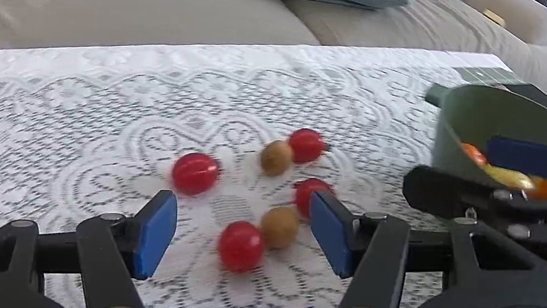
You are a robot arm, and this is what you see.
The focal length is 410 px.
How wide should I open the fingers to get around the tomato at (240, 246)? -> Measured across, the tomato at (240, 246) comes to 2.8cm.
